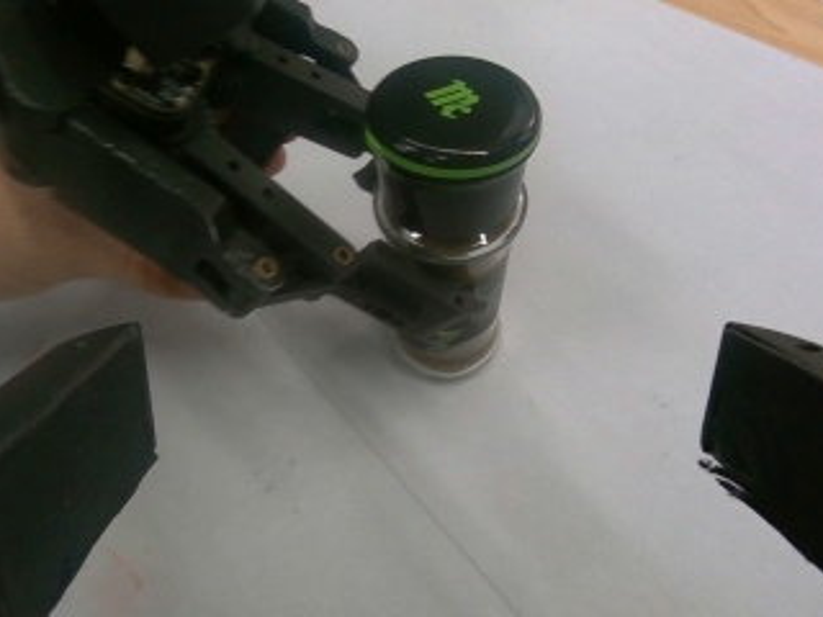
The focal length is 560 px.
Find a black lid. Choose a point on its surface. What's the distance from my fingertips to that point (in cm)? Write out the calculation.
Where the fingertips would meet: pixel (418, 340), depth ≈ 11.2 cm
Black lid: pixel (453, 109), depth ≈ 12.6 cm
Forward = object depth - fingertip depth = 12.6 - 11.2 = 1.4 cm
Right of the fingertips ≈ 0.9 cm
Down from the fingertips ≈ -5.1 cm
Distance = √(forward² + right² + down²) = √(1.4² + 0.9² + (-5.1)²) = 5.4 cm
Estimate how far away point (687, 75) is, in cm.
28.6
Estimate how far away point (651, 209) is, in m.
0.243
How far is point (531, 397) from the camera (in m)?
0.202
